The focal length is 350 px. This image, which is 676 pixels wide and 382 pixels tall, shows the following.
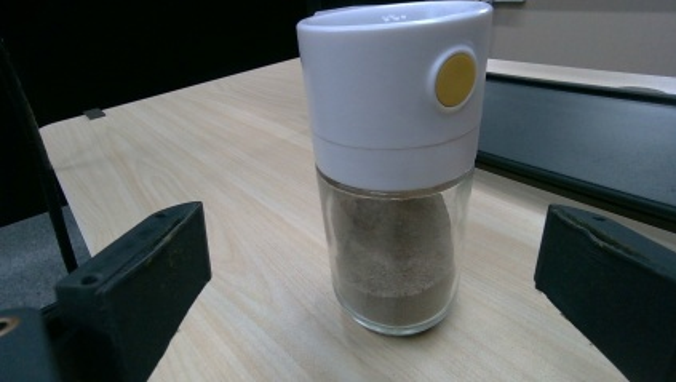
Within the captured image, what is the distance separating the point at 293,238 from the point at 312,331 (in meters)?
0.068

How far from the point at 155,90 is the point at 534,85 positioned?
4.008 ft

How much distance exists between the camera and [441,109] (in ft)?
0.324

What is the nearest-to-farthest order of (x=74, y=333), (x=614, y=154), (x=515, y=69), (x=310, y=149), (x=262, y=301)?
(x=74, y=333) < (x=262, y=301) < (x=614, y=154) < (x=310, y=149) < (x=515, y=69)

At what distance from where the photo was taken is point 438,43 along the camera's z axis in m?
0.089

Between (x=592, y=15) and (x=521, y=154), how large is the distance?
4.537ft

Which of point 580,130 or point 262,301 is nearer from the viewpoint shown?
point 262,301

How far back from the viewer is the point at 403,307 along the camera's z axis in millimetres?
139

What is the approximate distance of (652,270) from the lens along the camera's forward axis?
0.061 metres

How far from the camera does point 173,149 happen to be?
0.342 meters

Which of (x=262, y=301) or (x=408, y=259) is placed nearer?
(x=408, y=259)

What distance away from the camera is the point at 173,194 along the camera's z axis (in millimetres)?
272

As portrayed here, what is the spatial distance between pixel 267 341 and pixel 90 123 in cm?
40.2

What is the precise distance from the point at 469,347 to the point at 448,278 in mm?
32

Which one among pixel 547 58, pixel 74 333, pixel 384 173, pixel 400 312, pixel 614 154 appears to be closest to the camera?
pixel 74 333

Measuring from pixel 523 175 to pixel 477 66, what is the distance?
179 mm

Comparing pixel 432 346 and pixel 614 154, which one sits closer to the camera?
pixel 432 346

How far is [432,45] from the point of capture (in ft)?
0.291

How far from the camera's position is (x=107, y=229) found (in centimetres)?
23.9

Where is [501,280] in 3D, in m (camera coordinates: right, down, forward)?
(0.083, 0.045, 0.176)

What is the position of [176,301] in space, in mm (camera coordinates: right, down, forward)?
(-36, 25, 77)

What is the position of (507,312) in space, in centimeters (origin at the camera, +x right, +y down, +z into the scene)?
(7.8, 5.6, 15.9)

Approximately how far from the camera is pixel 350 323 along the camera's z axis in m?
0.161
